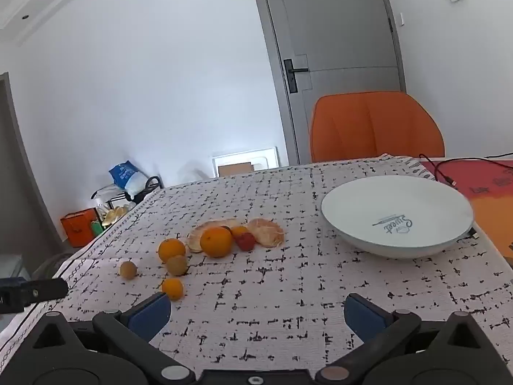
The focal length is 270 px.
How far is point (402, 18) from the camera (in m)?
1.09
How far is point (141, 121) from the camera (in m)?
1.84
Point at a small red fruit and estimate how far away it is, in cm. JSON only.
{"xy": [245, 241], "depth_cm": 35.1}
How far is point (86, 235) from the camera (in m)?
2.25
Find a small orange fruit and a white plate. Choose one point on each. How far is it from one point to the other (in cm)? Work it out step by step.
Small orange fruit: pixel (216, 241), depth ≈ 34.3 cm
White plate: pixel (396, 217), depth ≈ 34.4 cm
Offset in the image plane ≈ 24.9 cm
Depth offset = 34.4 - 34.3 = 0.1 cm
Total distance = √(offset in the image plane² + depth offset²) = √(24.9² + 0.1²) = 24.9 cm
